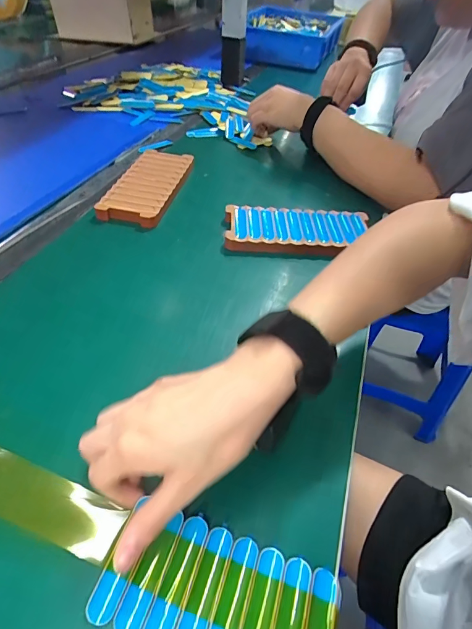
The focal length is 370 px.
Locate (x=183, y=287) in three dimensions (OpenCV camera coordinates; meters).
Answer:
(-0.054, -0.028, 0.383)

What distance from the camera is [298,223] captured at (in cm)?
47.4

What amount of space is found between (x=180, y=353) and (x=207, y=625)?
7.22 inches

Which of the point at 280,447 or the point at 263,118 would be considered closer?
the point at 280,447

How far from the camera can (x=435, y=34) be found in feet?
2.403

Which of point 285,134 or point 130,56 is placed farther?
point 130,56

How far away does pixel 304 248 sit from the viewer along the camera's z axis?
0.427m

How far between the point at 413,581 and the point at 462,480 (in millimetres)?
837

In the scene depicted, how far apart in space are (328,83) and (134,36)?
784mm

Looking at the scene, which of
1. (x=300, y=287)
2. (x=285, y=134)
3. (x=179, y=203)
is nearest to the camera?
(x=300, y=287)

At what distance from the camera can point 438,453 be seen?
41.99 inches

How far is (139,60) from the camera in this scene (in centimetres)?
105.1

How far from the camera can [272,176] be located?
1.837 feet

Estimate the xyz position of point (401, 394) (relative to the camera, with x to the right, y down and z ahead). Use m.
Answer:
(0.456, 0.220, 1.030)

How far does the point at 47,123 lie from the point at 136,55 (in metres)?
0.542

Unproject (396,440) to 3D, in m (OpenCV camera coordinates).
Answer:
(0.470, 0.367, 1.094)

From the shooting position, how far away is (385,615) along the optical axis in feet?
1.440

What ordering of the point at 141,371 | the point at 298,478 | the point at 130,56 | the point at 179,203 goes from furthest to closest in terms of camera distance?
the point at 130,56
the point at 179,203
the point at 141,371
the point at 298,478

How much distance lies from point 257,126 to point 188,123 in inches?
5.68

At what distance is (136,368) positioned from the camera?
30.6cm

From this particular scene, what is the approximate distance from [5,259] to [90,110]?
0.453 meters

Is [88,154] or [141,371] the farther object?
[88,154]

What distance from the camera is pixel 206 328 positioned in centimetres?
34.6
